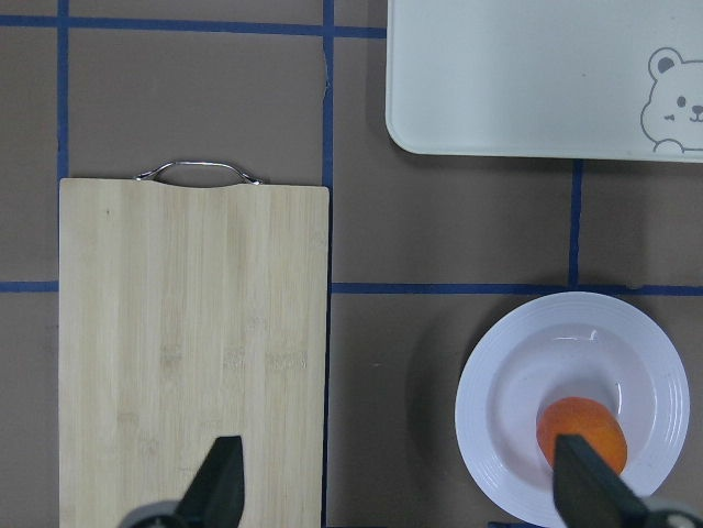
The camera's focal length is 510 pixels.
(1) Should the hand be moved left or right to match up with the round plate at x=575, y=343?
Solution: right
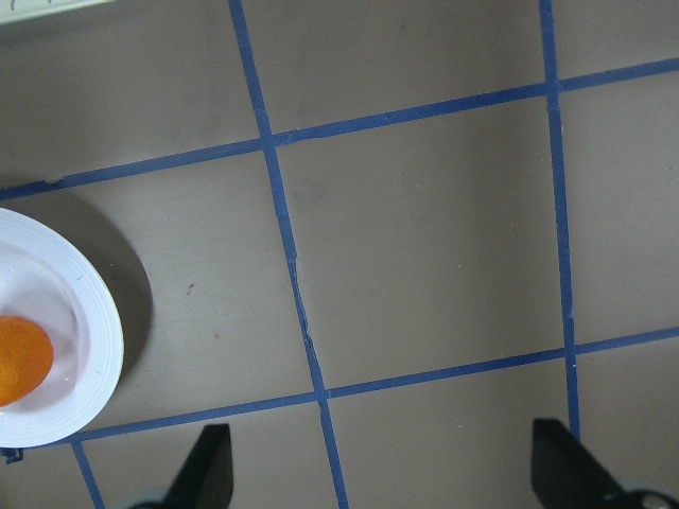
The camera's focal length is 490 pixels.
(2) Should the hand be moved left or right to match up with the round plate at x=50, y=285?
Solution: left
